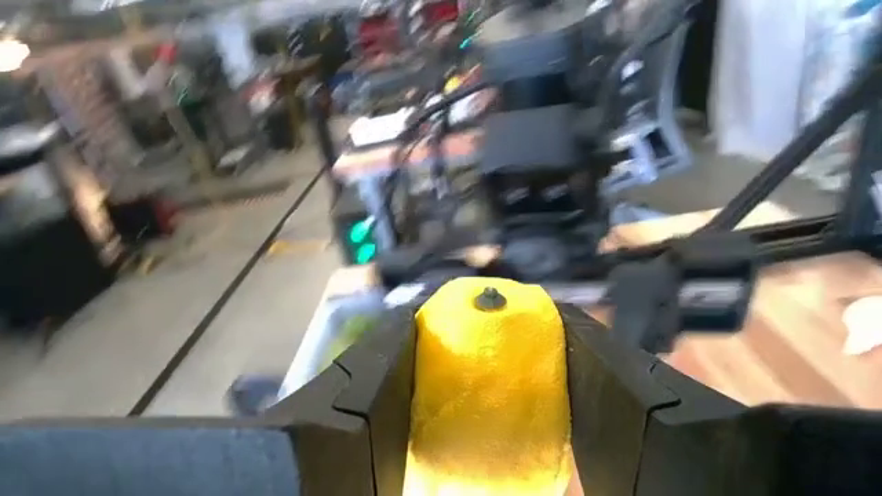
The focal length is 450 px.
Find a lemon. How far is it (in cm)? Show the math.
Location: (491, 398)
Edge pixels: (415, 385), (565, 389)
Size in the image = sqrt((565 - 415)**2 + (389 - 385)**2) = 150 px
Physical size ~ 3.0 cm
Depth = focal length * physical size / size in the image = 450 * 3.0 / 150 = 9.0 cm
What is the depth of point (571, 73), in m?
0.23
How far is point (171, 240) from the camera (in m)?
3.80
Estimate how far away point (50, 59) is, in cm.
379.3
